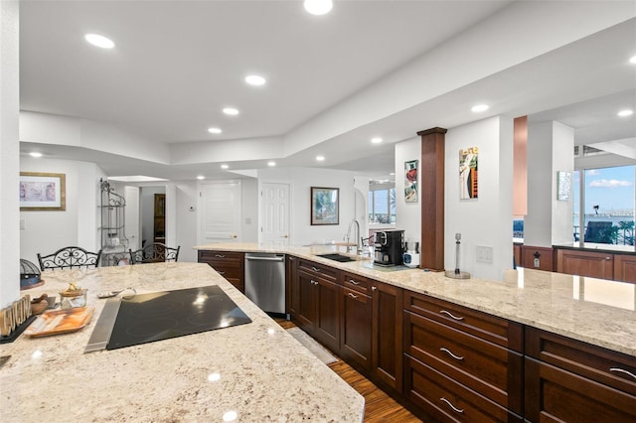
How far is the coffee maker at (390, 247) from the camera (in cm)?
281.1
